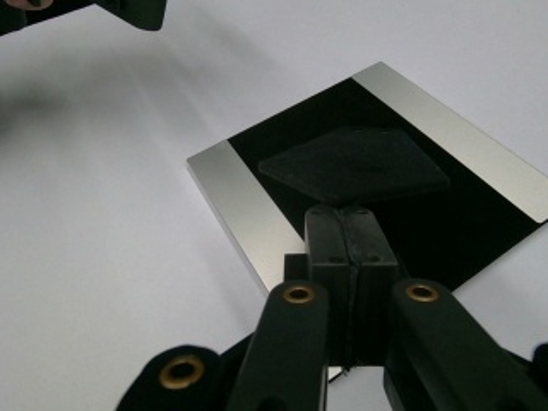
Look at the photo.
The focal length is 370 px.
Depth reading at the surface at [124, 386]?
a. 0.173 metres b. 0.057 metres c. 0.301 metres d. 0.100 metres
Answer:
a
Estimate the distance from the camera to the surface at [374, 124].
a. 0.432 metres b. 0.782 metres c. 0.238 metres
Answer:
c
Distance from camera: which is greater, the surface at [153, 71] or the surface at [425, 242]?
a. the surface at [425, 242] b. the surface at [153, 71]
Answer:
b
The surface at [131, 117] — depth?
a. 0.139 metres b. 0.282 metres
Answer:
b
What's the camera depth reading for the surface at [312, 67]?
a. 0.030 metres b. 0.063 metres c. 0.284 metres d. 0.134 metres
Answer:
c
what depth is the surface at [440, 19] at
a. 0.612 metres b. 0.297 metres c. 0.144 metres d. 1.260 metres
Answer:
b
